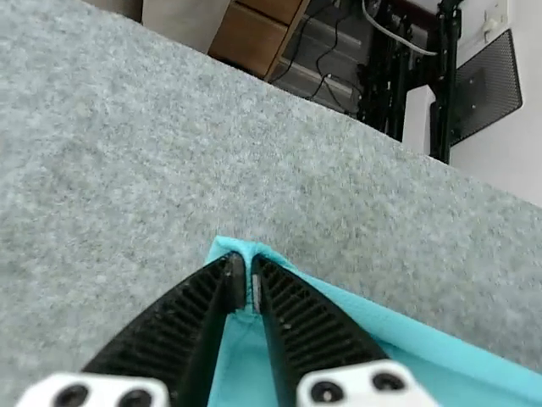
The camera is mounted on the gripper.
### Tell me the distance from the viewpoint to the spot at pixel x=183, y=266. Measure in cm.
~22.4 cm

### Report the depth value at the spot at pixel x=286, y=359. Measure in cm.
~8.5 cm

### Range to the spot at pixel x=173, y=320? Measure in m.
~0.095 m

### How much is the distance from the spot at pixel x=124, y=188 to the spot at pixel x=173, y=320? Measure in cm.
~15.4 cm

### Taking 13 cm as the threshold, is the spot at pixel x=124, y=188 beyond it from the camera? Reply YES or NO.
YES

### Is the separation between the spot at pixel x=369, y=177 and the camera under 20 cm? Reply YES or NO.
NO

